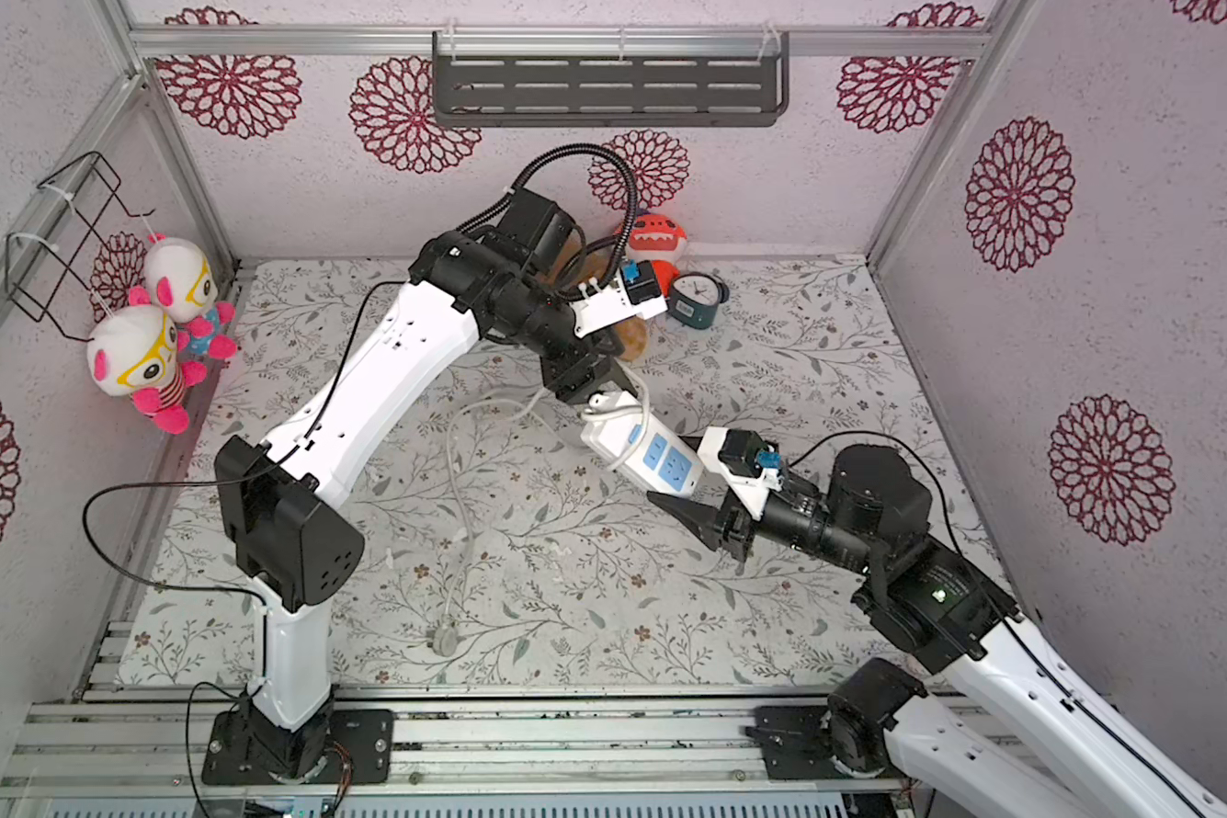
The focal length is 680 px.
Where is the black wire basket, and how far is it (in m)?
(47, 259), 0.764 m
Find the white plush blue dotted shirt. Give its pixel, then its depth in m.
(181, 279), 0.949 m
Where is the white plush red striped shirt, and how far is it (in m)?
(132, 351), 0.862 m
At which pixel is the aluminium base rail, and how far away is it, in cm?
(111, 743), 77.8 cm
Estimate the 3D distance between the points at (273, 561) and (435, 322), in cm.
21.4
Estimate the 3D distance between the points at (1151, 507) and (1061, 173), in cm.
40.8
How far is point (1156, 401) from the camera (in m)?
0.735
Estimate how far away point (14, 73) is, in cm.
75.5
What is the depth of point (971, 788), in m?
0.573
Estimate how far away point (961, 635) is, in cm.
50.2
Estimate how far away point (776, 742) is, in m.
0.754
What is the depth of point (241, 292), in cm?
122.9
